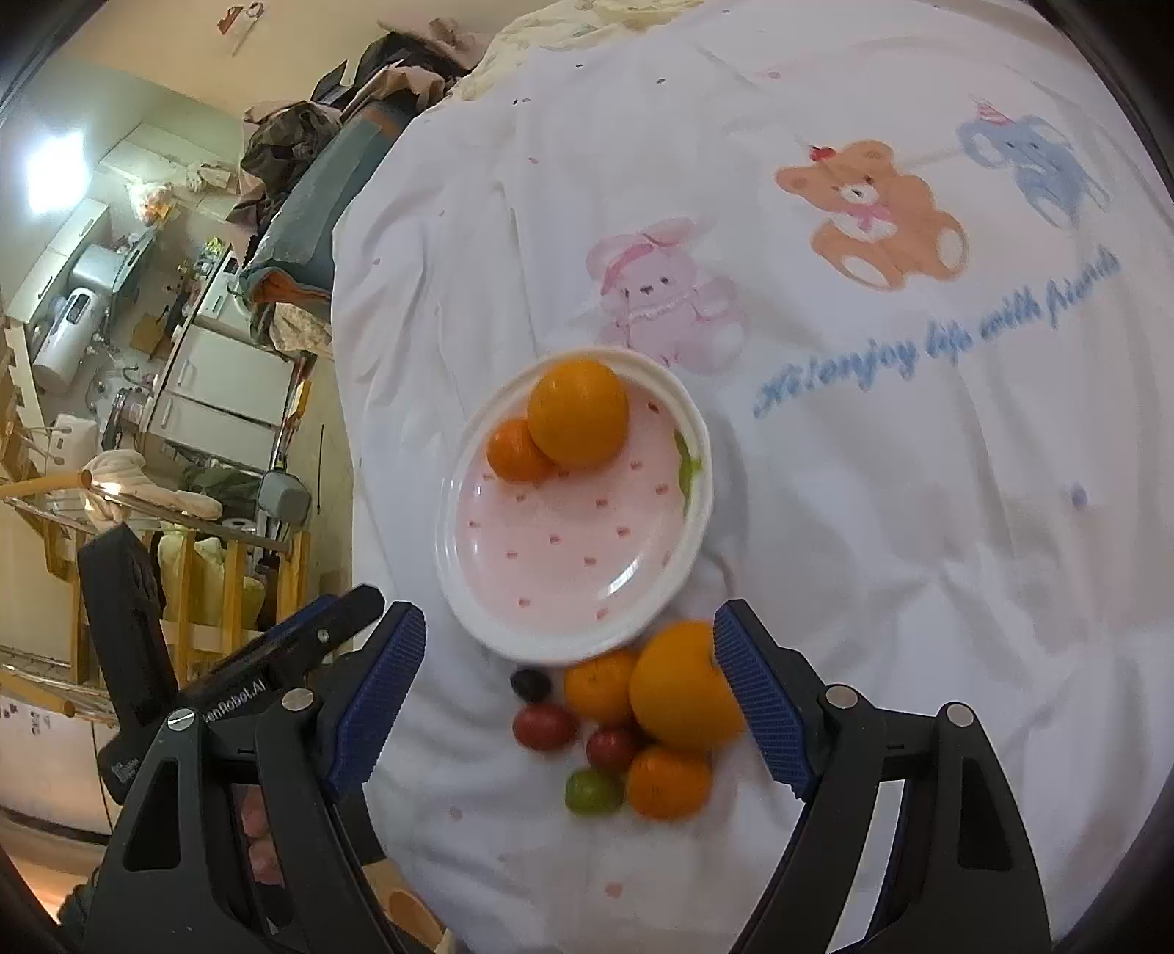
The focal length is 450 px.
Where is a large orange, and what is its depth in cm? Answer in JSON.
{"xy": [577, 412], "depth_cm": 24.7}
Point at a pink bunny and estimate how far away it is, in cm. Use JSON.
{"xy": [674, 319], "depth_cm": 26.7}
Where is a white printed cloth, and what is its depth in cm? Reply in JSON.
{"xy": [886, 230], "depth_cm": 18.5}
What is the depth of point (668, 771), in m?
0.179
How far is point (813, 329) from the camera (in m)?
0.202
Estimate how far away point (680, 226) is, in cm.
27.8
